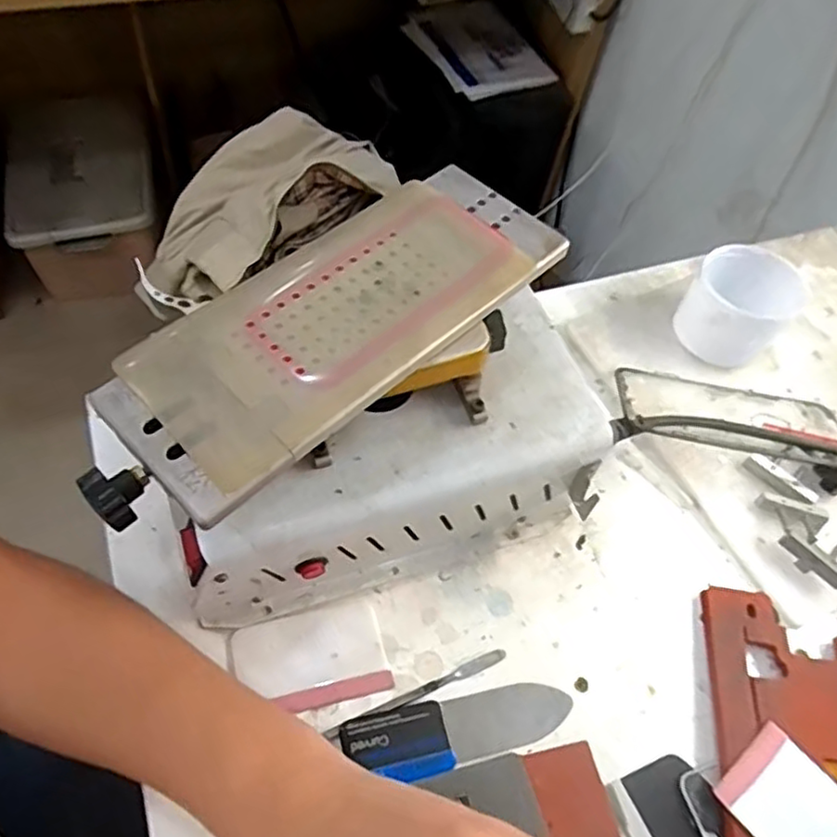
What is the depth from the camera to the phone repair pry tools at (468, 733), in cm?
33.9
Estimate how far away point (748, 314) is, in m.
0.42
